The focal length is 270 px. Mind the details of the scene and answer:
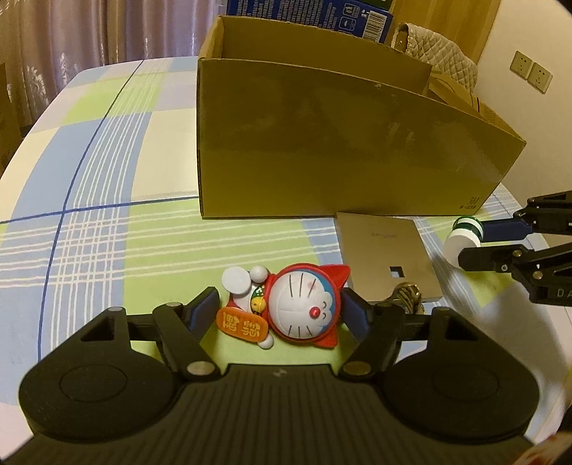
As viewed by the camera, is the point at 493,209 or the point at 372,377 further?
the point at 493,209

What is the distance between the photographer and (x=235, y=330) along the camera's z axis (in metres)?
0.142

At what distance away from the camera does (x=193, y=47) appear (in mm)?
1077

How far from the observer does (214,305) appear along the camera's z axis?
13.5 centimetres

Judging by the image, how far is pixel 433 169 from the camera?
204 millimetres

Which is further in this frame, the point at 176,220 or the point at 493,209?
the point at 493,209

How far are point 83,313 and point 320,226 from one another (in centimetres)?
20.2

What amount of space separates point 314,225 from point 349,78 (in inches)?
5.08

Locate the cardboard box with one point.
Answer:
(340,143)

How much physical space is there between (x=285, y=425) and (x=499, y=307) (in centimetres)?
28.3

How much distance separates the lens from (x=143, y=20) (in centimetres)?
85.6

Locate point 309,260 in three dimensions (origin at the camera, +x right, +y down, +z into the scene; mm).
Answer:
(23, 26, 206)

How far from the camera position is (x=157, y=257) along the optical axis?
0.600 ft

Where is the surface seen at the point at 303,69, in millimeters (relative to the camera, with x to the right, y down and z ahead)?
(13, -86, 126)

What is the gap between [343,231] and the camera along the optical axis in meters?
0.220

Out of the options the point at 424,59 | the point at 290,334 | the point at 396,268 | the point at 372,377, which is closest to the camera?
the point at 372,377

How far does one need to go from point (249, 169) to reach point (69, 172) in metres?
0.209

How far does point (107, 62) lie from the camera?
931mm
